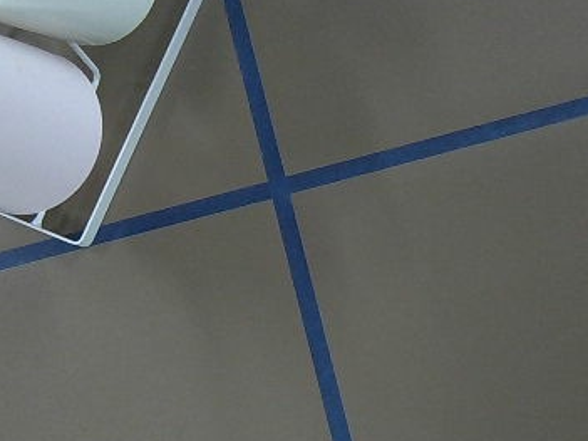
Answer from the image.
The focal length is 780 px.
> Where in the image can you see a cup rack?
(149, 103)
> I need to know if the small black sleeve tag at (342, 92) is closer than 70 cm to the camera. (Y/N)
I don't see a small black sleeve tag.
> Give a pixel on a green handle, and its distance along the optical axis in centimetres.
There isn't a green handle in this view.
